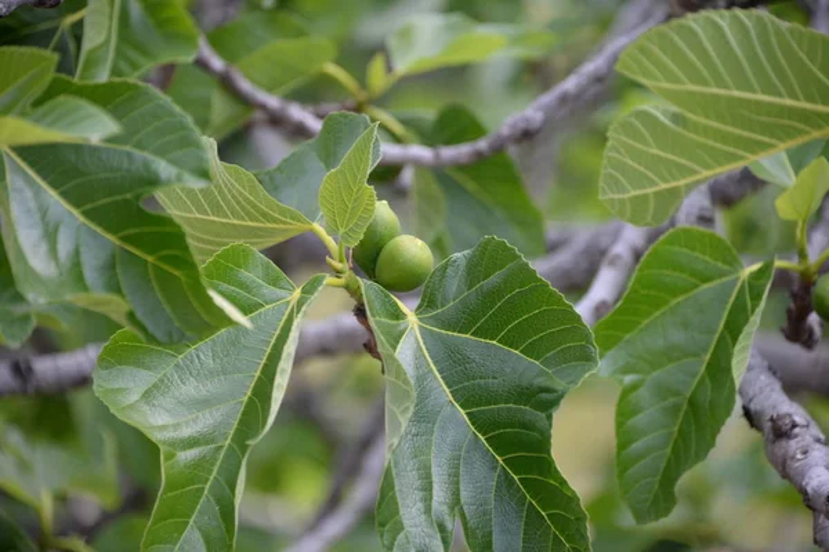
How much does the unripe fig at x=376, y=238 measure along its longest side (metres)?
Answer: 0.026 metres
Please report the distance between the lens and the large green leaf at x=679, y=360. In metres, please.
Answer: 0.570 metres
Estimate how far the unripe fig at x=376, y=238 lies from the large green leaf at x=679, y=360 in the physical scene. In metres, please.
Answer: 0.143 metres
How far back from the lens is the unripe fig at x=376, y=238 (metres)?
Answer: 0.524 metres
